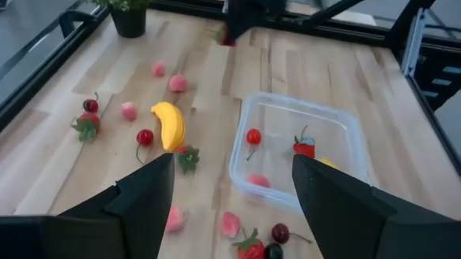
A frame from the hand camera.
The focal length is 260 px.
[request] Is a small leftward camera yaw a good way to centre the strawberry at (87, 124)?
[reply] yes
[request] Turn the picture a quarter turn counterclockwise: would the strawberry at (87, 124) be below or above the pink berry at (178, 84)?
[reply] below
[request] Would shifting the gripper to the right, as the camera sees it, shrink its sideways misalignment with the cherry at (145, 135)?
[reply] no
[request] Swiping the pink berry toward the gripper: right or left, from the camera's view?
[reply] right
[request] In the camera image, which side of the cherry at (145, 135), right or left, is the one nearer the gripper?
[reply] right
